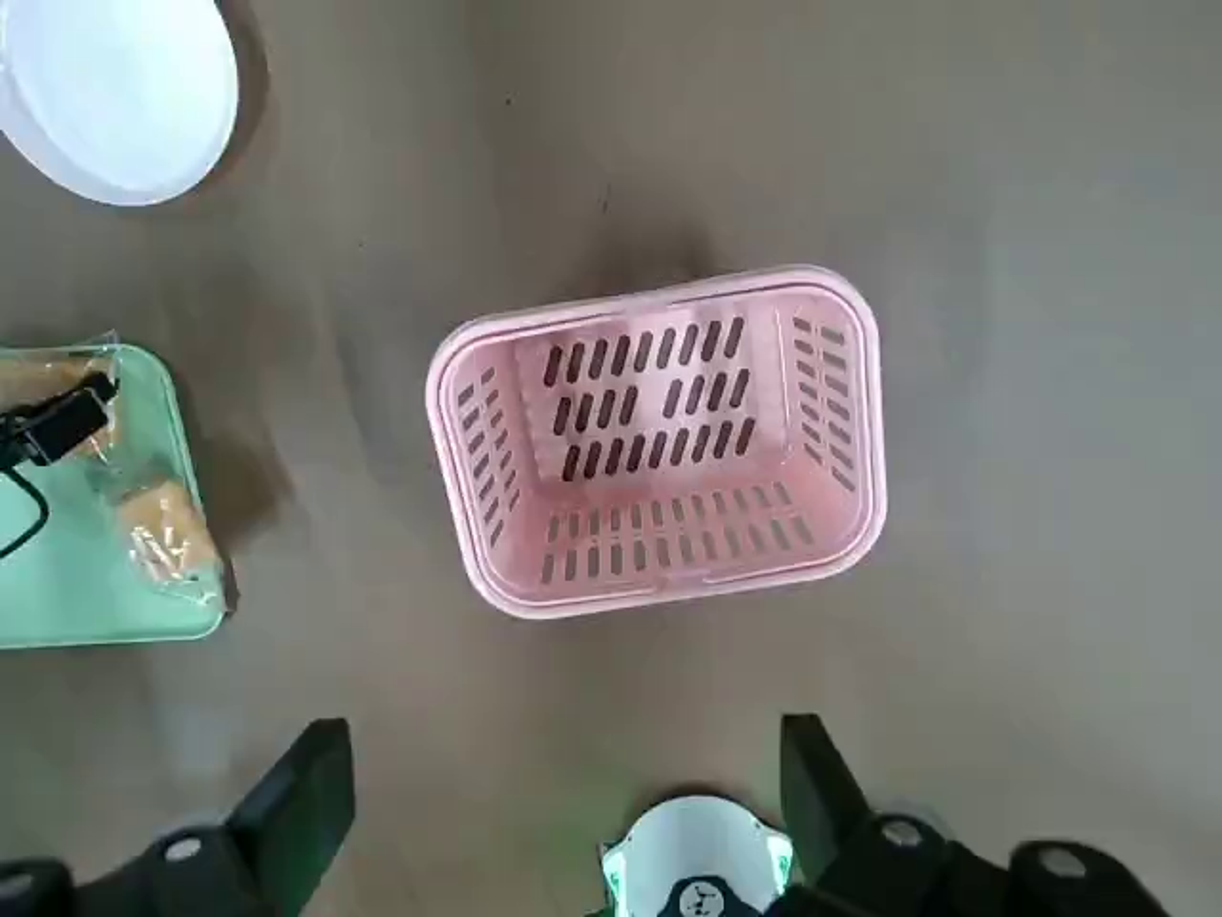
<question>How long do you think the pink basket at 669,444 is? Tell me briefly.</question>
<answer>Taking its longest dimension, the pink basket at 669,444 measures about 27.0 centimeters.</answer>
